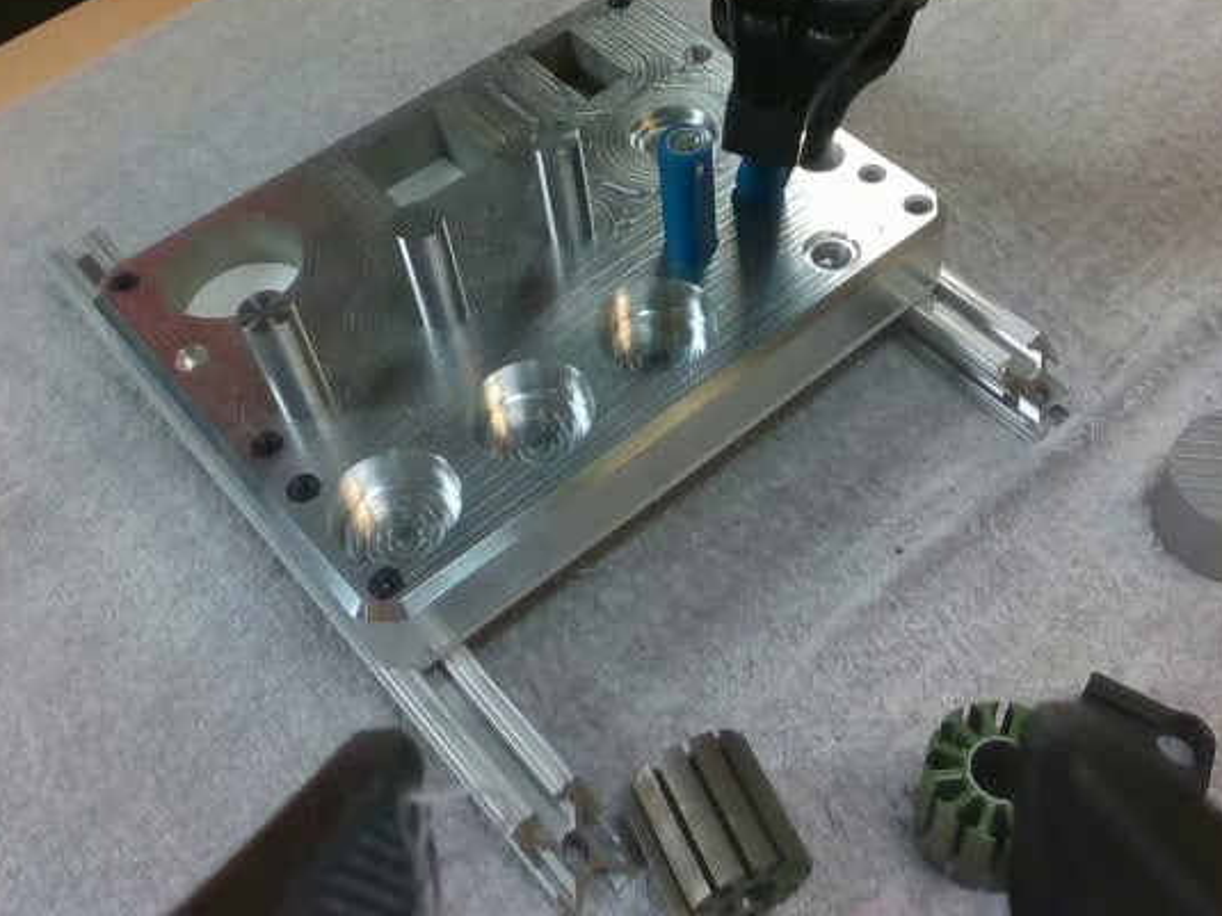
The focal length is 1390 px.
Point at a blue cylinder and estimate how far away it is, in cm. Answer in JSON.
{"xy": [684, 151], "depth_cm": 43.8}
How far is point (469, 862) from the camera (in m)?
0.408
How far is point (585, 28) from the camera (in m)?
0.552
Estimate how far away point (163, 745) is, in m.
0.437
